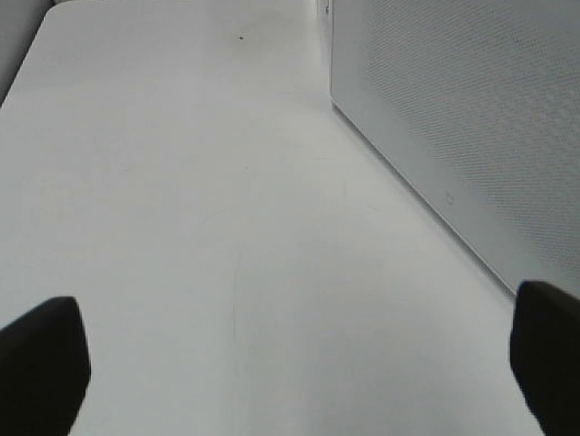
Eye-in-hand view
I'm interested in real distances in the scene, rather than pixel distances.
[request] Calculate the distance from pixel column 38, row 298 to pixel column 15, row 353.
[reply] About 0.364 m
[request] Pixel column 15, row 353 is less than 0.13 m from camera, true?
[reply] Yes
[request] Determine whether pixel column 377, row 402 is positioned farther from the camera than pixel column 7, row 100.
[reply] No
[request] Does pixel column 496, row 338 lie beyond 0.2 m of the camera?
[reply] Yes
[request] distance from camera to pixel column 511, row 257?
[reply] About 0.390 m
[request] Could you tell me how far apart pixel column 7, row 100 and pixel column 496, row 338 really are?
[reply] About 0.526 m
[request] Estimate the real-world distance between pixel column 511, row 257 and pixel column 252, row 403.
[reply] About 0.209 m
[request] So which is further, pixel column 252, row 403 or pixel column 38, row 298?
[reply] Pixel column 38, row 298
